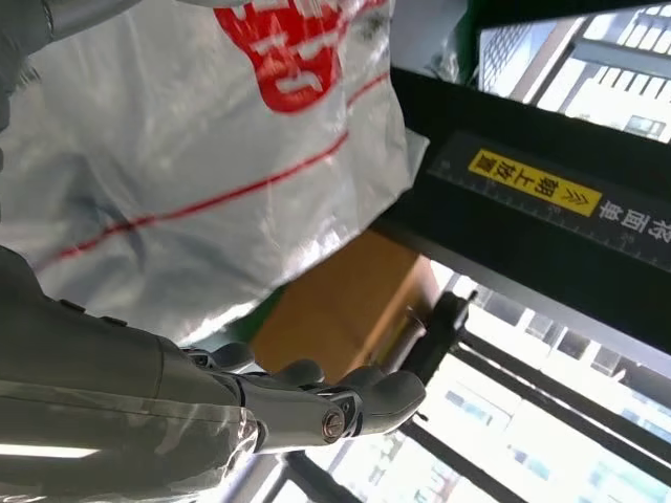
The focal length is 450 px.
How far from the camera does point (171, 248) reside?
0.21 meters

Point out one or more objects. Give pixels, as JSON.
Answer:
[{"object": "package", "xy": [207, 135]}]

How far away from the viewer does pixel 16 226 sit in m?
0.17

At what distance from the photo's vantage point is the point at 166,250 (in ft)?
0.70

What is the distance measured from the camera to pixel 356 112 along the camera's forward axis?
0.30m
